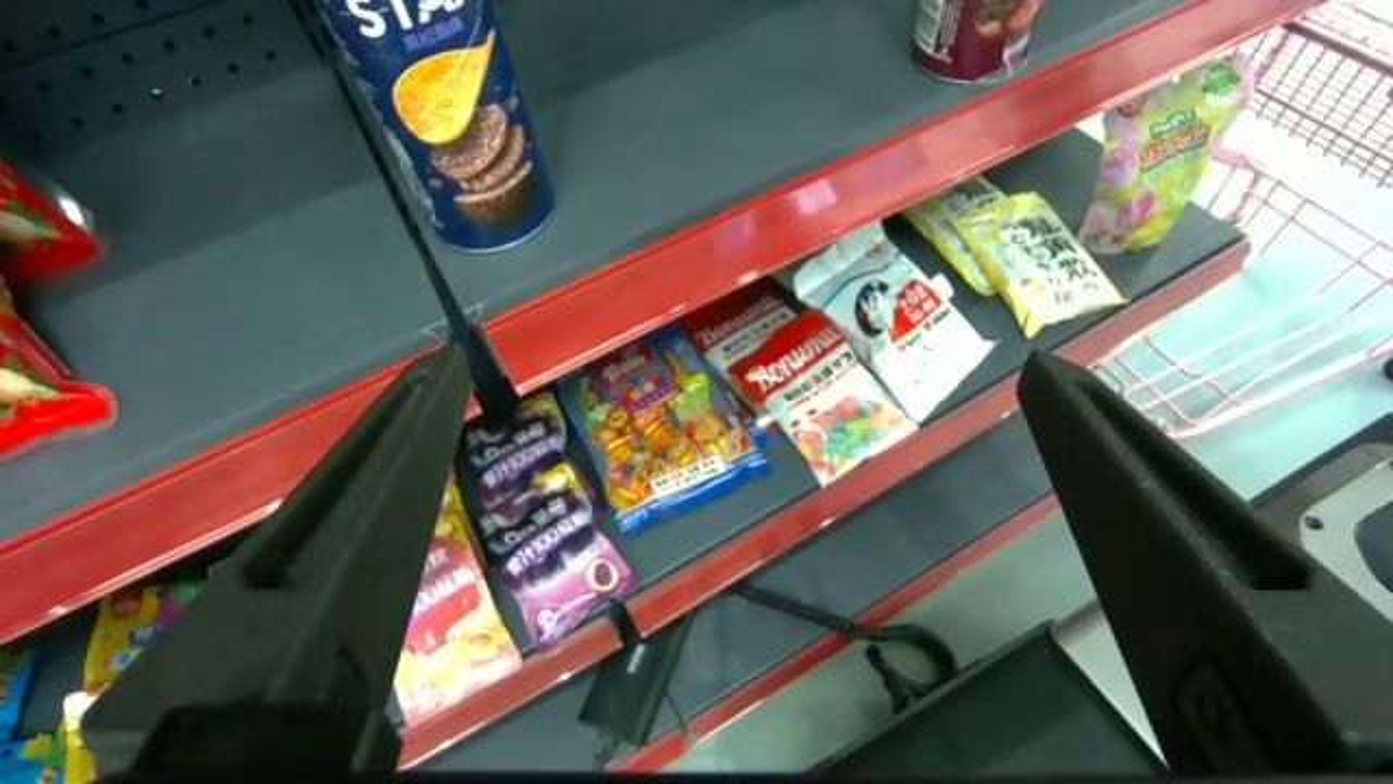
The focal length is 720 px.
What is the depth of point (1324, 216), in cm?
129.0
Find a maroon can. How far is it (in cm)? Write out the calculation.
Position in the image: (960, 55)
Edge pixels: (915, 41), (1028, 41)
Apparent span = 1028 − 915 = 113 px
Physical span ≈ 6.1 cm
Depth = focal length × physical span / apparent span = 720 × 6.1 / 113 = 38.9 cm
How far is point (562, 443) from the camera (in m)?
0.76
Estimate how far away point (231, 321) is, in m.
0.36
